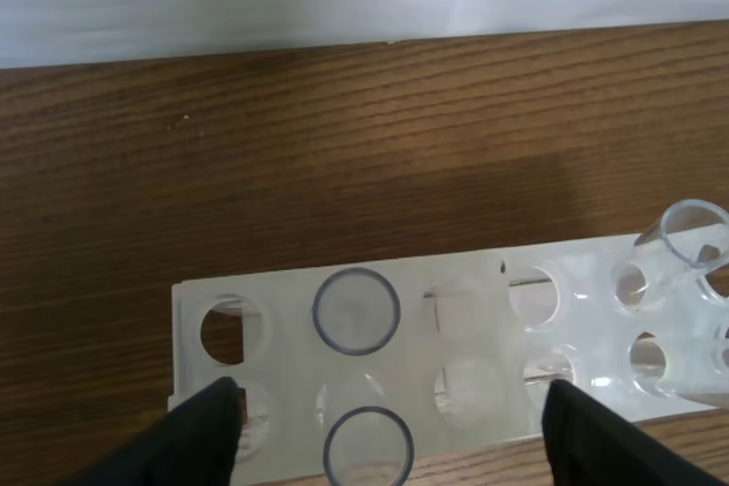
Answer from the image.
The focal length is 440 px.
the test tubes seen at (358, 309) horizontal offset from tool tip (inches; use signs: + is right):
-0.4
the rack seen at (473, 317) horizontal offset from tool tip (inches; positive means right):
0.9
the test tubes seen at (358, 309) along-axis distance ahead of gripper (inches):
1.2
TCP approach distance the rack seen at (473, 317) (inches):
1.3
